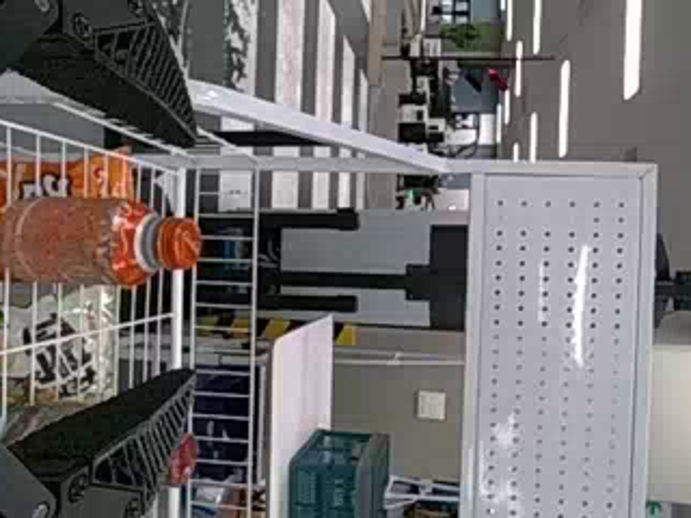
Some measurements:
- For the orange bottle at <74, 242>, is its width over 4 in?
A. Yes B. No
- B
- Measure longest side of the orange bottle at <74, 242>.
A. 3 in B. 11 in C. 1 in D. 5 in
- D
